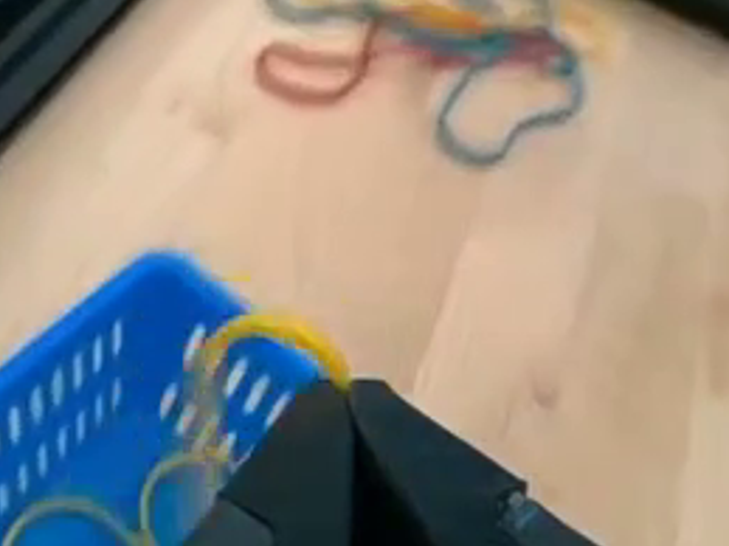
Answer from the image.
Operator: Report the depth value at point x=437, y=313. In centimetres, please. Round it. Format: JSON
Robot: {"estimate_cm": 32}
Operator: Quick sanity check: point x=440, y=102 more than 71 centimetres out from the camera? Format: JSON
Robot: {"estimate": false}
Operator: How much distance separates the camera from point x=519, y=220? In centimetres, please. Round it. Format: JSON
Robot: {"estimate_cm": 36}
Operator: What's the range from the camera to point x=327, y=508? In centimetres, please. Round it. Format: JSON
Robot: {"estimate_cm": 7}
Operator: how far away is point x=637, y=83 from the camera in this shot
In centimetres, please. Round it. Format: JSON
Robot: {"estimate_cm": 44}
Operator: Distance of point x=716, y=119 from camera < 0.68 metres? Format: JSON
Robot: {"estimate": true}
